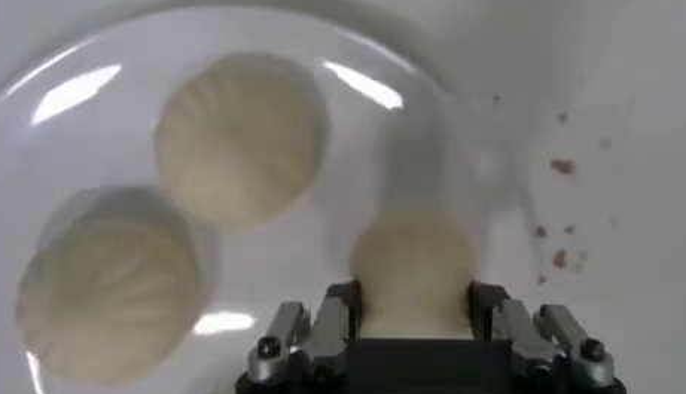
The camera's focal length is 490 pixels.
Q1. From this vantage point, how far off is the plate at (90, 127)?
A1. About 26.1 centimetres.

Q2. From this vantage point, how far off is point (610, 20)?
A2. About 29.3 centimetres.

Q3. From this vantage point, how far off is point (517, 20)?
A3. About 28.9 centimetres.

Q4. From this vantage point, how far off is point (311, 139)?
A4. About 25.5 centimetres.

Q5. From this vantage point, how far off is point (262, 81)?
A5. About 24.8 centimetres.

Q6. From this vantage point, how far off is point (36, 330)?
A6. About 23.3 centimetres.

